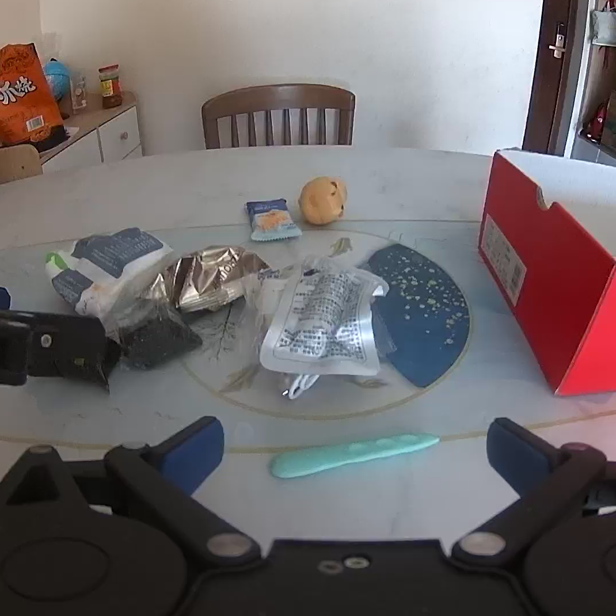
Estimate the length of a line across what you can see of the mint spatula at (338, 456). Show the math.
Actual span ≈ 9.9 cm
Opposite edges: (269, 468), (439, 439)
Span in the image = √((439 - 269)² + (468 - 439)²) = 172 px
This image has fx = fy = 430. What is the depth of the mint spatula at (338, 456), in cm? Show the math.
Depth = focal length · actual span / span in the image = 430 · 9.9 / 172 = 24.8 cm
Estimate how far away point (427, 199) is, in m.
0.511
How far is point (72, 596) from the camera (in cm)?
3.8
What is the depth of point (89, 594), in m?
0.039
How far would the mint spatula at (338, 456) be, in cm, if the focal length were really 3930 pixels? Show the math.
Depth = focal length · actual span / span in the image = 3930 · 9.9 / 172 = 226.2 cm
